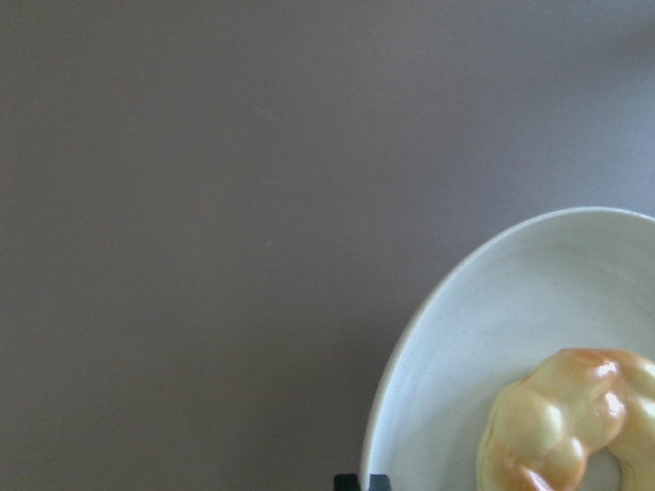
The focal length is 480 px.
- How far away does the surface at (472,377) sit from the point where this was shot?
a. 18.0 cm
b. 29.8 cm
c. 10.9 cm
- a
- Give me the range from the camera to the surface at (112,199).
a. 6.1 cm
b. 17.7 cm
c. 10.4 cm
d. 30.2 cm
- b
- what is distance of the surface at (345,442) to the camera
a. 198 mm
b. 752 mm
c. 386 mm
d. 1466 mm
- a
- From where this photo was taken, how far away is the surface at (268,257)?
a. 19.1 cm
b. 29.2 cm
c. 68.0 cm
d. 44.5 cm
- a
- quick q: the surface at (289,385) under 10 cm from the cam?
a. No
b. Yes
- a
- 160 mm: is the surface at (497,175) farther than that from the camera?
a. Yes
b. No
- a
